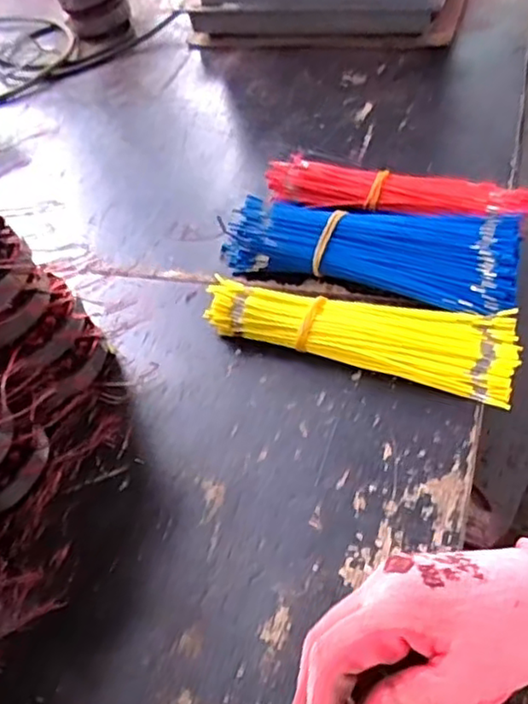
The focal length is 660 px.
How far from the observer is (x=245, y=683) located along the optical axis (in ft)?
1.151

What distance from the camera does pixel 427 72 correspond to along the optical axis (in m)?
0.750

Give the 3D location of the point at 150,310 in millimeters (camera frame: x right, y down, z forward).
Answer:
(-90, -32, 568)

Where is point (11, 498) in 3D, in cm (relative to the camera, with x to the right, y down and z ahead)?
(-16.2, 9.9, 45.3)

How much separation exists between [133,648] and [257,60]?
708 millimetres

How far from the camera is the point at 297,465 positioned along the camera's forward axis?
1.425 feet

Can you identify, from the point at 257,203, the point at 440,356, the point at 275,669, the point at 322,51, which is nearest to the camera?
the point at 275,669

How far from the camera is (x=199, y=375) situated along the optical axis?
0.513 m

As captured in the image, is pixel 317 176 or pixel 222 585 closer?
pixel 222 585

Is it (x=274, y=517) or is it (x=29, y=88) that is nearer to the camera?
(x=274, y=517)

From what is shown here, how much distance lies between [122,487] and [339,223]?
10.45 inches

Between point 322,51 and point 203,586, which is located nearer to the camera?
point 203,586

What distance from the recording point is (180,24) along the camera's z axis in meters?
0.953

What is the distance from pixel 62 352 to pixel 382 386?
23.0 cm

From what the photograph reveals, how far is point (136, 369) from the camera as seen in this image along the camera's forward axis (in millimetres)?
531

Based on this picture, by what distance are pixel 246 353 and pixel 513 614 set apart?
0.308m

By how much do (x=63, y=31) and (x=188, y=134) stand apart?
356 mm

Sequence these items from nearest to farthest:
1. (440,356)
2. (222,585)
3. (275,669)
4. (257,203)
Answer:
(275,669) → (222,585) → (440,356) → (257,203)

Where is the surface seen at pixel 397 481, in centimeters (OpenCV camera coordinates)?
(8.7, 8.5, 41.0)

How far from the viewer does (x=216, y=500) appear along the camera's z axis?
1.422ft

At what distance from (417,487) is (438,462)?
2.4 centimetres

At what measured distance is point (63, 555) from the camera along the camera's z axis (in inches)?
17.10

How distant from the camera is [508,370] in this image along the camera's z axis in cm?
43.1
